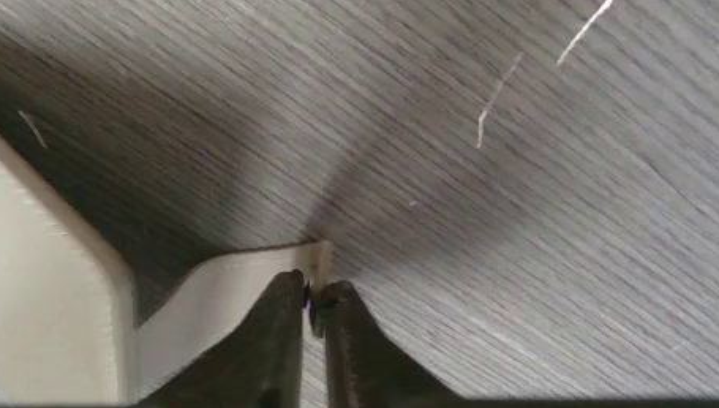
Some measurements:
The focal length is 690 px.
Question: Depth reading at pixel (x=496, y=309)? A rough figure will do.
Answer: 16 cm.

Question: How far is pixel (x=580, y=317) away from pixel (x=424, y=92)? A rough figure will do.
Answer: 6 cm.

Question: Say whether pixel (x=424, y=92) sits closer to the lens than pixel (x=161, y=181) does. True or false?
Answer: True.

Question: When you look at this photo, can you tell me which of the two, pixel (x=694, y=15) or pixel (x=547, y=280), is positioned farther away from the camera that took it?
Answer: Pixel (x=547, y=280).

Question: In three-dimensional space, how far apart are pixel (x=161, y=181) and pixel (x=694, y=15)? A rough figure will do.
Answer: 11 cm.

